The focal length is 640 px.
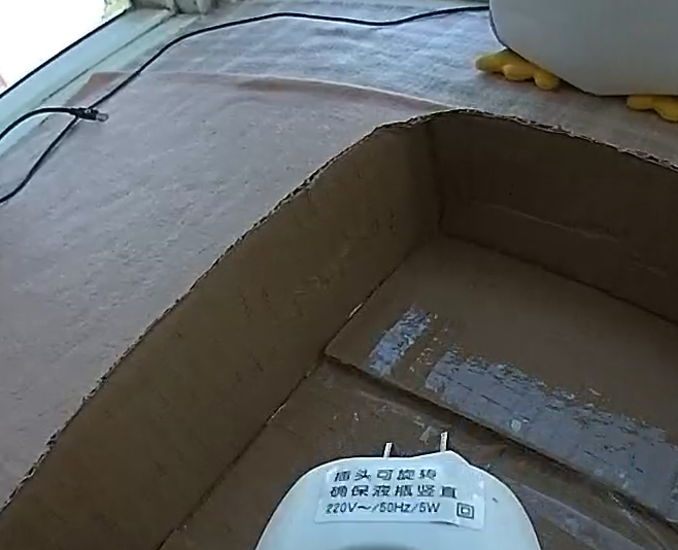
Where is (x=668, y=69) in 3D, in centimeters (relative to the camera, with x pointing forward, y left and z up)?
(31.5, -17.6, 12.9)

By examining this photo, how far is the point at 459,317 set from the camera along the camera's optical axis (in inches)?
9.23

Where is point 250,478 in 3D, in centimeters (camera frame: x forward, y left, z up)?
(20.7, 3.1, -6.8)

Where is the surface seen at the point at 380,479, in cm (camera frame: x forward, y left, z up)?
(9.7, -0.7, -3.2)

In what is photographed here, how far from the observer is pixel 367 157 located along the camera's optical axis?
0.762 ft

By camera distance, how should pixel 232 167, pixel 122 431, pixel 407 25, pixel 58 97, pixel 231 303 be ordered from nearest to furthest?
pixel 122 431 → pixel 231 303 → pixel 232 167 → pixel 407 25 → pixel 58 97

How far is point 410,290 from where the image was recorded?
249mm

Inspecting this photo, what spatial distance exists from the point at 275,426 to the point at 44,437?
0.364 feet

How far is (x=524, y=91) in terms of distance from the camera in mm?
369

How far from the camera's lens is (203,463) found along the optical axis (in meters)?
0.204

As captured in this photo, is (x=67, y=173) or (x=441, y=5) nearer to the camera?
(x=67, y=173)

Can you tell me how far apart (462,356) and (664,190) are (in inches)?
3.64

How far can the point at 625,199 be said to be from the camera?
20.6 cm

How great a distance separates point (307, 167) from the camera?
344 millimetres

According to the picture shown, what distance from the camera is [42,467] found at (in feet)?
0.514

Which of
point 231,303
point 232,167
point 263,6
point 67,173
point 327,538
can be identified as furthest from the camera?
point 263,6

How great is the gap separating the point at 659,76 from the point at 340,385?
25.7cm

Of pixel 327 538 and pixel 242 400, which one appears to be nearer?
pixel 327 538

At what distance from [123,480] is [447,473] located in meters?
0.121

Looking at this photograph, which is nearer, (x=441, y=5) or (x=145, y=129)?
(x=145, y=129)

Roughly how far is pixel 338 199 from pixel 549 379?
0.096 m

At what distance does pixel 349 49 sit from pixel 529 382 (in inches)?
13.13

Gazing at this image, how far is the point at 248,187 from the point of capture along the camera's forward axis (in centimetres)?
34.2
